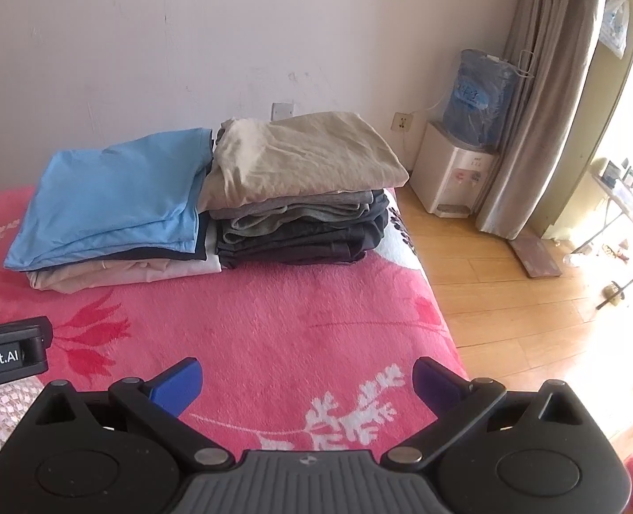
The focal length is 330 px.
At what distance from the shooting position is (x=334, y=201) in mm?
410

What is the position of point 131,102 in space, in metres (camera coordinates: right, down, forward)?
(-0.758, -0.659, 1.095)

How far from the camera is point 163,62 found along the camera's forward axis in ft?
3.334

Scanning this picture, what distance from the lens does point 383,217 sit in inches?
17.60

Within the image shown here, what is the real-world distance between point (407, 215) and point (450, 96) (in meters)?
0.583

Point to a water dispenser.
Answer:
(458, 173)

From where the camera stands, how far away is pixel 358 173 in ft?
1.279

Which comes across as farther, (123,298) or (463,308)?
(463,308)

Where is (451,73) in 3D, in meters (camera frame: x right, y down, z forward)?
(0.607, -0.838, 1.222)

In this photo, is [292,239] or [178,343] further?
[292,239]

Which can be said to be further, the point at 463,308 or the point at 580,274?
the point at 580,274

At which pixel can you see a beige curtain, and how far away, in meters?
[538, 110], 0.993 meters

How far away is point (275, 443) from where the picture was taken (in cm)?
29.0

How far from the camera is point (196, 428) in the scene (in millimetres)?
292

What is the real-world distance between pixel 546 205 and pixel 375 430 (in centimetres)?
166.1

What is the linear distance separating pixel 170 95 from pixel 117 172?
3.094 feet

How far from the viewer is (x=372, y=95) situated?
1287 mm

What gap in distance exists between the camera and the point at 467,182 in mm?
1347

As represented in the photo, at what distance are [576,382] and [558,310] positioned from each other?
0.354 meters
